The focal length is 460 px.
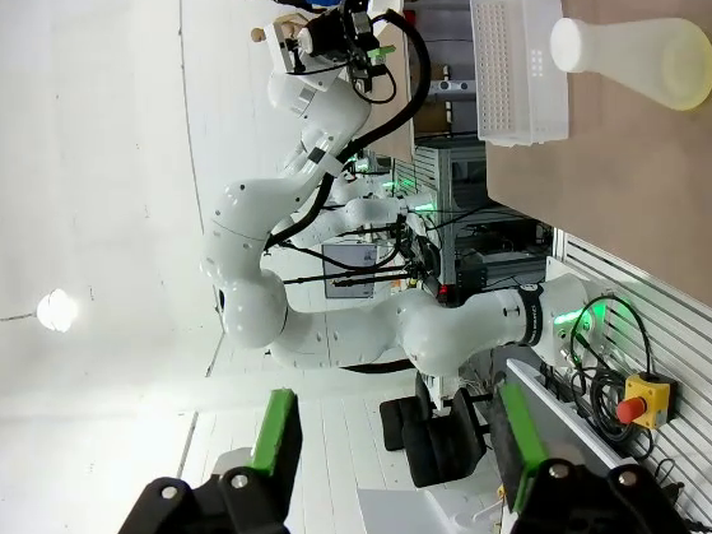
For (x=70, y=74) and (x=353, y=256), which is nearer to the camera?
(x=353, y=256)

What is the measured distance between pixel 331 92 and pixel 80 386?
15.129 feet

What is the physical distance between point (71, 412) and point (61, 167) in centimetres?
260.1

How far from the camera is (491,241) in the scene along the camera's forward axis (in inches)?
89.10

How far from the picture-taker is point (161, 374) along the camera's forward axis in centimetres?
429.5

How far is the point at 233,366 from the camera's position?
443.7 cm

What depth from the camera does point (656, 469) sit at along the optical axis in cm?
63.3

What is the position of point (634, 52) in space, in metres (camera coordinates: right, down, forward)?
(0.244, -0.193, 0.325)

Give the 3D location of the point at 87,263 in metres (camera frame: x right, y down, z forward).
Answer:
(-3.056, -0.064, 4.641)

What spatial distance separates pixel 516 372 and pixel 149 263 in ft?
15.080

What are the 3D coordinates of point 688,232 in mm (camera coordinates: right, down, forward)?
(370, -42, 421)

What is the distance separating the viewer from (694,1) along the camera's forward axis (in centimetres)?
33.2

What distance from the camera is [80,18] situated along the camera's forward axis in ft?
12.757

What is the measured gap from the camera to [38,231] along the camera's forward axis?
14.471ft

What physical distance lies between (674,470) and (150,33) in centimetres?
526.3

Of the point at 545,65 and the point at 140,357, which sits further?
the point at 140,357

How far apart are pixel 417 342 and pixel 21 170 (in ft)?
17.468

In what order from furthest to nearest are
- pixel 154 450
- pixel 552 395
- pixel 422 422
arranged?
pixel 154 450
pixel 422 422
pixel 552 395

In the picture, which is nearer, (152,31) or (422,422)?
(422,422)

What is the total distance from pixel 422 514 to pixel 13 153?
539.3 centimetres

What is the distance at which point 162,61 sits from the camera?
4.234m

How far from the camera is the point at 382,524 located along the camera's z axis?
1.125 m

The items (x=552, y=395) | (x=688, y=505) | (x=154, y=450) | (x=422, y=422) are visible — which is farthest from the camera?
(x=154, y=450)
